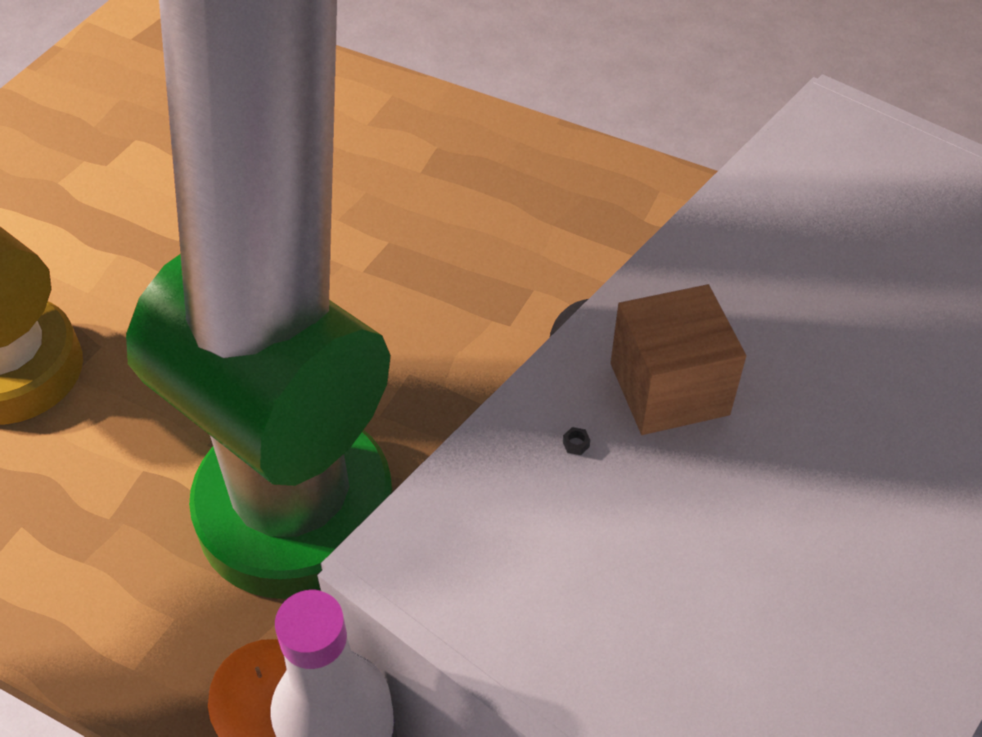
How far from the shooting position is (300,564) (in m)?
0.755

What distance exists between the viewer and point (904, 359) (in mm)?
668

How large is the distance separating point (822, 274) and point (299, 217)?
1.057ft

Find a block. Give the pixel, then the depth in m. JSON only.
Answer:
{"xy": [676, 359], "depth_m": 0.601}

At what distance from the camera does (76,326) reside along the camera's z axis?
92.7 cm

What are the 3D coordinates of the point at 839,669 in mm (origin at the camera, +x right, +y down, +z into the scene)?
(163, 141, 551)

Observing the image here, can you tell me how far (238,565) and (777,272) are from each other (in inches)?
15.20

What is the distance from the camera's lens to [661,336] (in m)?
0.611

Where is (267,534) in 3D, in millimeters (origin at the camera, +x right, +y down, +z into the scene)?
(-146, 108, 767)

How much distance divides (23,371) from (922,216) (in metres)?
0.630

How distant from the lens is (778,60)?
2.270 metres

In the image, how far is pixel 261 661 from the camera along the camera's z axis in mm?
683

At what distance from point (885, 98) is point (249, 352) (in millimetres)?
1860

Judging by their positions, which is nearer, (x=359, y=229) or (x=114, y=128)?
(x=359, y=229)

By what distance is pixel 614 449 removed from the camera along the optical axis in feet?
2.064

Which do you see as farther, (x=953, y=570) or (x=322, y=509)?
(x=322, y=509)

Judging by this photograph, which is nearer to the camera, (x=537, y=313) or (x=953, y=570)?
(x=953, y=570)

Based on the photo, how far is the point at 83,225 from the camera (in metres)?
0.997
